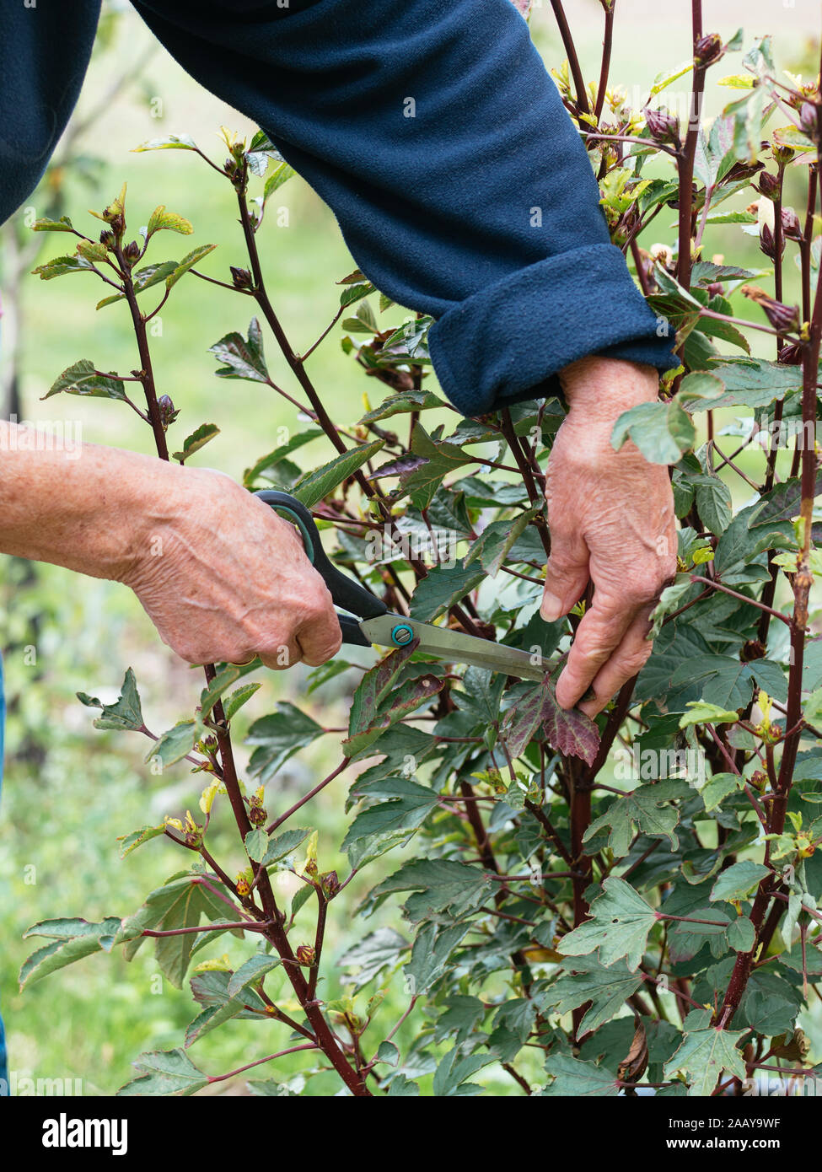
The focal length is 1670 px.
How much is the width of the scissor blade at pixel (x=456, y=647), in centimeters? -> roughly 1.7 centimeters
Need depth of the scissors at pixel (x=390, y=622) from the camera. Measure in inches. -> It's 35.0 inches away.
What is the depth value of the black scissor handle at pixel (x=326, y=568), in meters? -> 0.903 meters or so.
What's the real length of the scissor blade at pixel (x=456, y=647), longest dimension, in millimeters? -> It measures roughly 100 millimeters.
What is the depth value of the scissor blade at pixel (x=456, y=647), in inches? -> About 34.9 inches.
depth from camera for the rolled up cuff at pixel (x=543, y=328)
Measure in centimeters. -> 78.0 centimeters, roughly.
